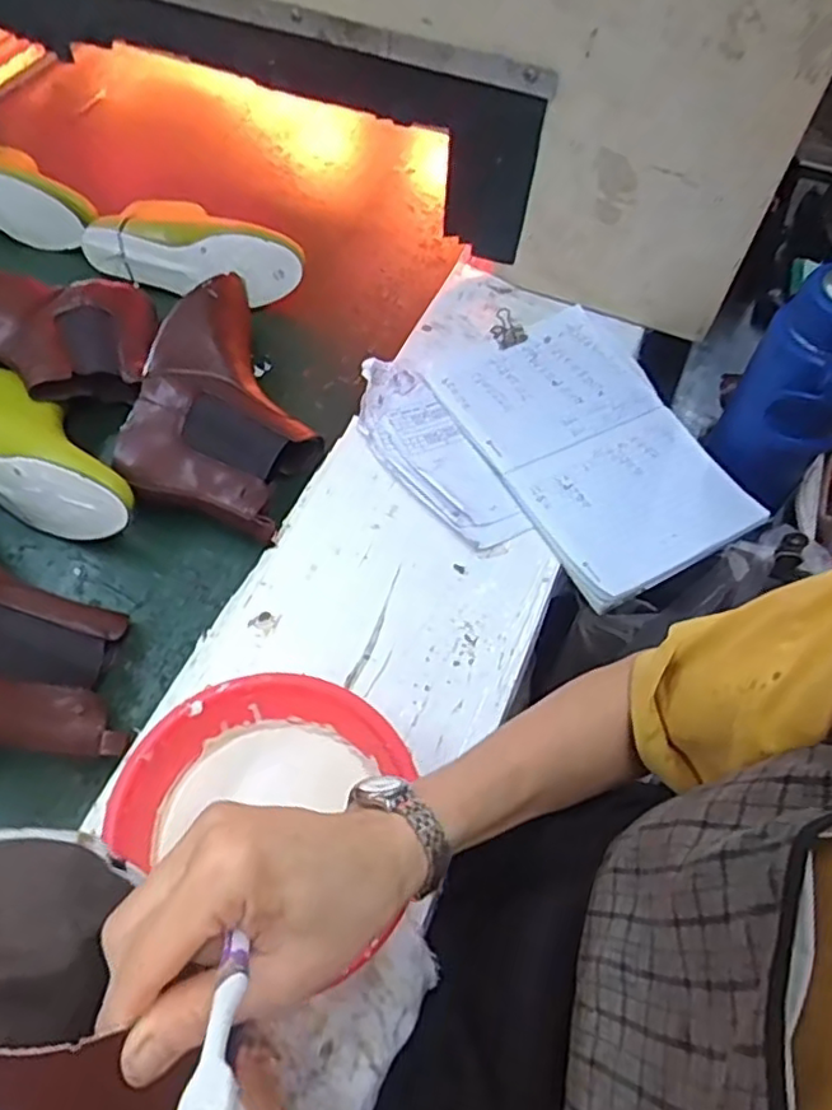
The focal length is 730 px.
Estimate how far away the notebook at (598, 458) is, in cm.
72.5
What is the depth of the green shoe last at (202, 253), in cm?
85.0
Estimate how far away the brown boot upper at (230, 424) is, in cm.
70.7
